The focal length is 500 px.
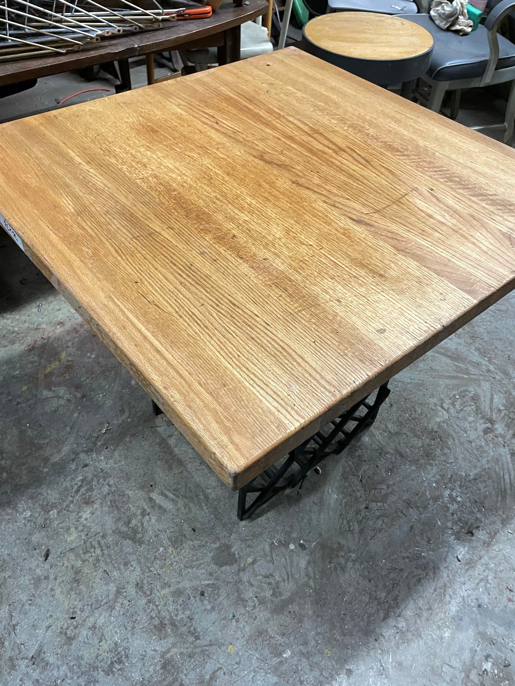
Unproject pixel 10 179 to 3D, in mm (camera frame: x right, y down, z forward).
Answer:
(-465, -307, 940)

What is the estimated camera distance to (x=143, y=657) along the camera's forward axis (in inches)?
45.2

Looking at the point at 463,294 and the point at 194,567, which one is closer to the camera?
the point at 463,294

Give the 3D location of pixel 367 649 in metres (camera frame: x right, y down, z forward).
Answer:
(0.26, 0.72, 1.18)

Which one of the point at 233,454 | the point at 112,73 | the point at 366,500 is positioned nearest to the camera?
the point at 233,454

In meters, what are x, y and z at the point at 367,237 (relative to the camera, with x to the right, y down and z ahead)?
(0.20, -0.19, 0.89)

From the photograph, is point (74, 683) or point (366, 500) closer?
point (74, 683)

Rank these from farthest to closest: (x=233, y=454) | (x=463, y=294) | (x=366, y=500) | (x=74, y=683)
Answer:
1. (x=366, y=500)
2. (x=74, y=683)
3. (x=463, y=294)
4. (x=233, y=454)

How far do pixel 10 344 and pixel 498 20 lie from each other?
250 cm

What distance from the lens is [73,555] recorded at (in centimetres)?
129

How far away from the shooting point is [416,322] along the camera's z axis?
754 mm

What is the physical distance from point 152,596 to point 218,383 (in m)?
0.83

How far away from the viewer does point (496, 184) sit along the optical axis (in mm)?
1022

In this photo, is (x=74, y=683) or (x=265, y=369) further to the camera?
(x=74, y=683)

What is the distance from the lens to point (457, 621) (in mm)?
1234

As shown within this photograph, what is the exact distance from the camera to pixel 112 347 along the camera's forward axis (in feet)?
2.36

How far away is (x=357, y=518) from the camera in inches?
54.8

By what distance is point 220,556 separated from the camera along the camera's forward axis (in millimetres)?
1307

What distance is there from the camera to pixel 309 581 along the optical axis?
1276 millimetres

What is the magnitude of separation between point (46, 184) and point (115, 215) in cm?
17

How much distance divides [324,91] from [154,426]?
1.06 meters

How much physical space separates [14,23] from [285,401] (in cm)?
125

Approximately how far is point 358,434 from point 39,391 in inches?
39.9
